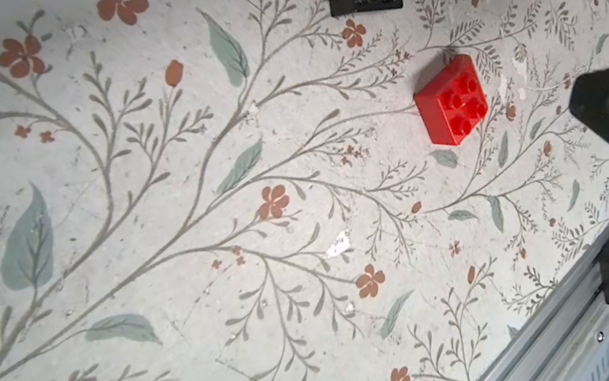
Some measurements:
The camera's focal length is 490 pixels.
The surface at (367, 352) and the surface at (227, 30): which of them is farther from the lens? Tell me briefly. The surface at (367, 352) is the more distant one.
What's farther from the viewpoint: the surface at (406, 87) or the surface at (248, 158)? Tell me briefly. The surface at (406, 87) lies farther out.
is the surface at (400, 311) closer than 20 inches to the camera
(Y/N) Y
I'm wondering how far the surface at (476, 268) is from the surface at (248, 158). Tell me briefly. About 7.1 inches, straight-line.
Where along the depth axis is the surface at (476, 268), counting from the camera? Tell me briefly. 12.5 inches.
